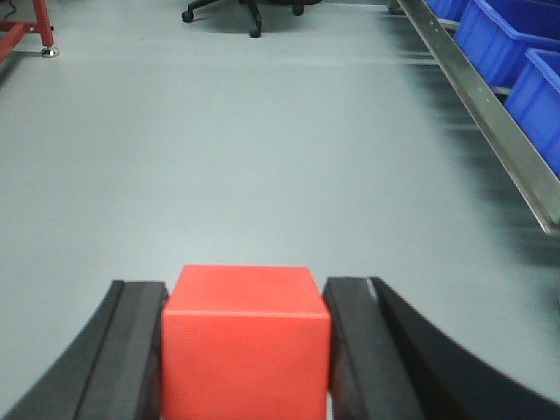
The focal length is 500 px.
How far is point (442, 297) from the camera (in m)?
1.285
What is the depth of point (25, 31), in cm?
228.2
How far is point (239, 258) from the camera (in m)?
1.386
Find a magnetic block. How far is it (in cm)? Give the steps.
Position in the image: (245, 349)
Edges: (162, 348), (330, 348)
Span in pixels = 330 - 162 = 168 px
Real span ≈ 3.5 cm
Depth = focal length × real span / span in pixels = 500 × 3.5 / 168 = 10.4 cm
